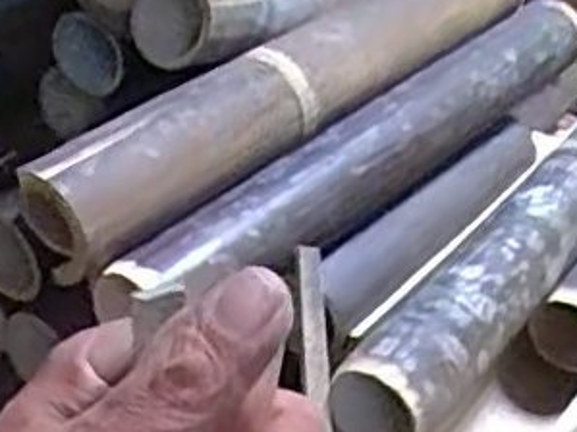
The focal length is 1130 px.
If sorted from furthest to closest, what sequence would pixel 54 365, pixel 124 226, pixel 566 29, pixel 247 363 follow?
pixel 566 29
pixel 124 226
pixel 54 365
pixel 247 363

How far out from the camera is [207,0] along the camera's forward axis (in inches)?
27.77

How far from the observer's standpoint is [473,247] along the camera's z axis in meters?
0.719

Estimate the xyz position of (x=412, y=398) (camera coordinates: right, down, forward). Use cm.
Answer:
(6.6, 9.8, 60.6)

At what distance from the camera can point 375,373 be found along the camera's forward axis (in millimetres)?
614

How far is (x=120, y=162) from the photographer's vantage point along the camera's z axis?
24.18 inches

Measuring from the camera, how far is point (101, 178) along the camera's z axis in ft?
1.982

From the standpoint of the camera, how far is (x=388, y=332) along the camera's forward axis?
0.636m

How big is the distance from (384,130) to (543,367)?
19.8 cm

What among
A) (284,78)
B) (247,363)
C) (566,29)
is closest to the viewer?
(247,363)

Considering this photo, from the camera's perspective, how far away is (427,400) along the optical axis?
0.615 metres

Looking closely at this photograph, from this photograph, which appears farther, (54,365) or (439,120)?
(439,120)

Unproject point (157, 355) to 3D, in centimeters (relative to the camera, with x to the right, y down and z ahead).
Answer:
(-3.1, 3.3, 26.6)

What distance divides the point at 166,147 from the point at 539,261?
253mm

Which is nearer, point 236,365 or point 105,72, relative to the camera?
point 236,365

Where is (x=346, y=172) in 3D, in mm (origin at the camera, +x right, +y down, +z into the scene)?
(36, -27, 704)

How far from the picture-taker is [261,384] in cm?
26.2

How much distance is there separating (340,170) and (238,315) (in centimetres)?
44.6

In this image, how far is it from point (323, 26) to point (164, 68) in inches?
4.31

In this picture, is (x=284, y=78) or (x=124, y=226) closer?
(x=124, y=226)

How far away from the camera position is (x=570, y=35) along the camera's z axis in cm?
89.7

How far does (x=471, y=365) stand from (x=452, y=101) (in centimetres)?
22.2

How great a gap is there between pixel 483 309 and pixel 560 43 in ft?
0.960
